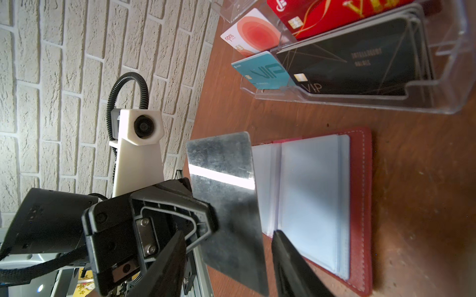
Question: How far laterally do the gripper fingers have to travel to be aligned with the red card holder at (x=359, y=282)?
Answer: right 0.084 metres

Question: Find: distance between gripper tips and the red VIP card at (x=310, y=17).
Answer: 0.151 metres

Question: Up or down in the image to point at the red card holder at (x=359, y=282)?
Answer: down

Question: What distance separates the red card holder at (x=359, y=282) from the camera?
Answer: 0.105 metres

